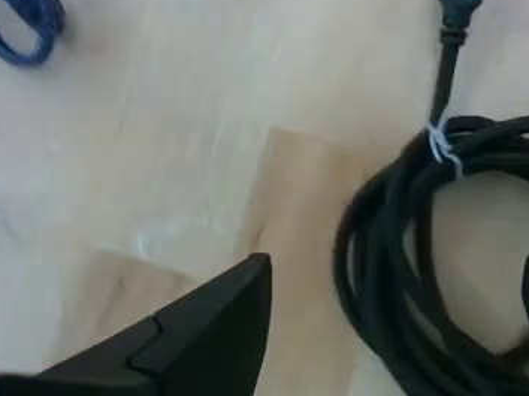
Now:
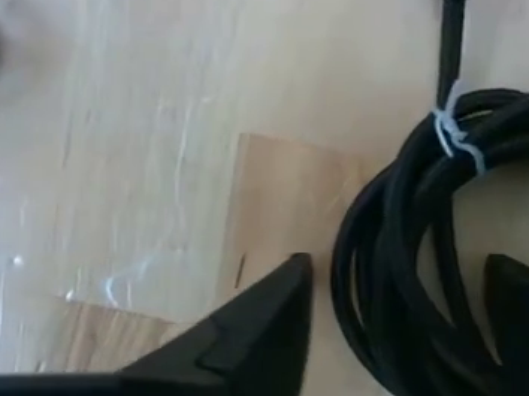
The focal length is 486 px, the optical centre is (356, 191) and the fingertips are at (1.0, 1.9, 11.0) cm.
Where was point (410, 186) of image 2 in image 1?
[406, 181]
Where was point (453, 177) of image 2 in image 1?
[437, 179]
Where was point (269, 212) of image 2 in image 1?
[285, 193]
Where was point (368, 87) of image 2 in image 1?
[377, 102]
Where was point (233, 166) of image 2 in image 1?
[261, 152]
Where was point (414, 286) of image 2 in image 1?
[400, 257]
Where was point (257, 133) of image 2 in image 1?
[283, 128]
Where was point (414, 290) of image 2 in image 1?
[399, 260]
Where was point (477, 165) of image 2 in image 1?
[457, 171]
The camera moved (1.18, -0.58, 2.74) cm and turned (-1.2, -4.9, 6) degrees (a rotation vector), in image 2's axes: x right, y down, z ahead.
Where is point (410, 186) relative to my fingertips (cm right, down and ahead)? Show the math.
Match in image 1: (406, 181)
Lens distortion: small
Without the rotation = (406, 181) rotated by (1.2, 4.9, -6) degrees = (447, 163)
Disparity in x = 447 - 410 = 37 px
Pixels from centre = 447 - 356 = 91 px
Depth = (focal length × move right - pixels from centre × move ahead) / disparity = (486 × 1.18 - 91 × 2.74) / 37 = (573.48 - 249.34) / 37 = 324.14 / 37 = 8.8 cm
Right of the camera = (x - centre x) × depth / focal length = (410 - 356) × 8.8 / 486 = 1.0 cm
Down from the camera = (y - centre y) × depth / focal length = (186 - 191) × 8.8 / 486 = -0.1 cm
From the fingertips = (right, down, depth) - fingertips = (1.0, -0.1, 8.8) - (1.0, 1.9, 11.0) = (0.0, -2.0, -2.2) cm
If I closed now, would that point be between the fingertips? no
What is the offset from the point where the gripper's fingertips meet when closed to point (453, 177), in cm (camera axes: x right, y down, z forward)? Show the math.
Match in image 1: (437, 179)
Lens distortion: small
Without the rotation = (437, 179) rotated by (1.2, 4.9, -6) degrees = (478, 158)
Disparity in x = 478 - 453 = 25 px
Pixels from centre = 478 - 356 = 122 px
Depth = (focal length × move right - pixels from centre × move ahead) / disparity = (486 × 1.18 - 122 × 2.74) / 25 = (573.48 - 334.28) / 25 = 239.2 / 25 = 9.6 cm
Right of the camera = (x - centre x) × depth / focal length = (453 - 356) × 9.6 / 486 = 1.9 cm
Down from the camera = (y - centre y) × depth / focal length = (177 - 191) × 9.6 / 486 = -0.3 cm
From the fingertips = (right, down, depth) - fingertips = (1.9, -0.3, 9.6) - (1.0, 1.9, 11.0) = (0.9, -2.2, -1.4) cm
If I closed now, would that point be between the fingertips? no
